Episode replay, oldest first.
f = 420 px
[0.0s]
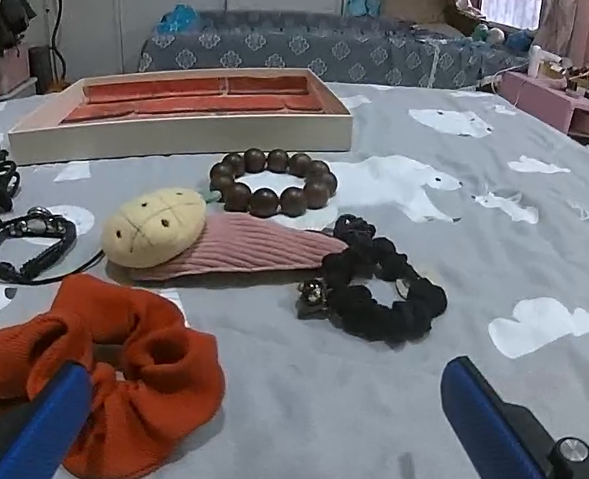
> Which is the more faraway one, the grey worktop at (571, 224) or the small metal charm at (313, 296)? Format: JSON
{"answer": "grey worktop"}
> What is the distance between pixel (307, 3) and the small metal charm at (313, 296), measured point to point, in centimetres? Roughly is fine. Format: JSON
{"answer_cm": 373}
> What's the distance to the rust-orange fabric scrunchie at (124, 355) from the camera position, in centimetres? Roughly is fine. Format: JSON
{"answer_cm": 14}
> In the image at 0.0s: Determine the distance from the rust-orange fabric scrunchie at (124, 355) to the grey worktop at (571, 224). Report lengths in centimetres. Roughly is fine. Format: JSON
{"answer_cm": 33}
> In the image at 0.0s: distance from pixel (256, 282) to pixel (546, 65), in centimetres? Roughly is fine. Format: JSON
{"answer_cm": 215}
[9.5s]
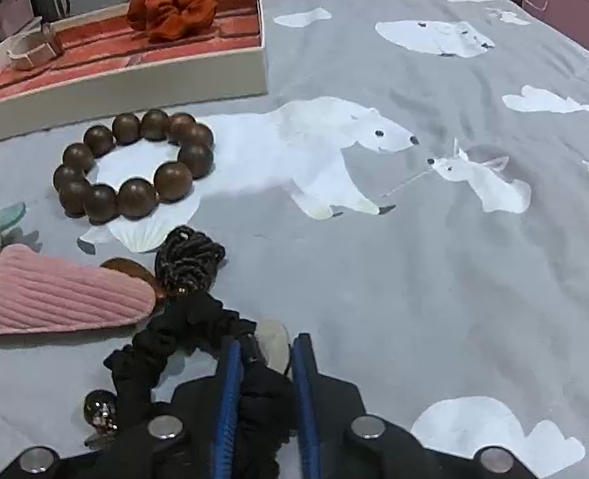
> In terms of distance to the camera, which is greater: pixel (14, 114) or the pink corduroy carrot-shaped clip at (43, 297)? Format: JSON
{"answer": "pixel (14, 114)"}
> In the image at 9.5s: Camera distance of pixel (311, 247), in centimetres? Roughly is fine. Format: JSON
{"answer_cm": 18}
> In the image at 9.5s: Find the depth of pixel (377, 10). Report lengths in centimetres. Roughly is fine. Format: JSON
{"answer_cm": 41}
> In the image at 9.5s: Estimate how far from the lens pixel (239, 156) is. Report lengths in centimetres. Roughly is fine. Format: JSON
{"answer_cm": 23}
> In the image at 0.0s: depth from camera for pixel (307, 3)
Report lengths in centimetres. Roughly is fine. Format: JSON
{"answer_cm": 330}
